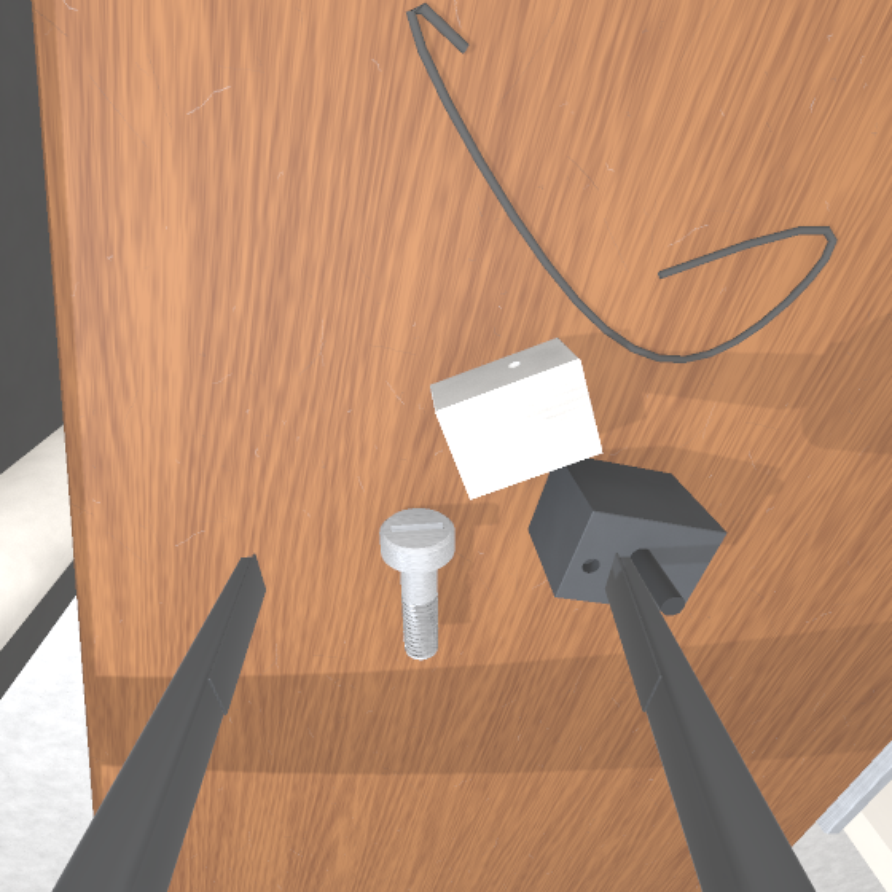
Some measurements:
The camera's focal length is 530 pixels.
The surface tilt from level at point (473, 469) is 0 deg.
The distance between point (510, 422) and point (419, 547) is 74 mm.
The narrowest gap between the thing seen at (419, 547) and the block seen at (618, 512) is 44 mm.
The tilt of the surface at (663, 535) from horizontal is 0 deg.
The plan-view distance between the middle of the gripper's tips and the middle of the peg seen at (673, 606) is 119 mm.
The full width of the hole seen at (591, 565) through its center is 8 mm.
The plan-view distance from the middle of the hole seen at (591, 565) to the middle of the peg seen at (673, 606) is 23 mm.
